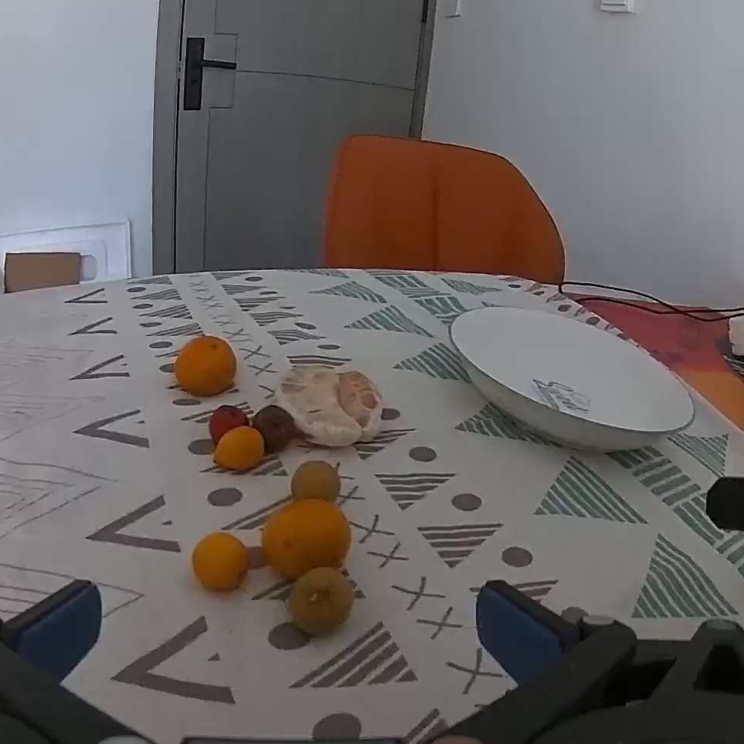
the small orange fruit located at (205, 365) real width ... 4.1 cm
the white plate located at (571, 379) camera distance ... 44.0 cm
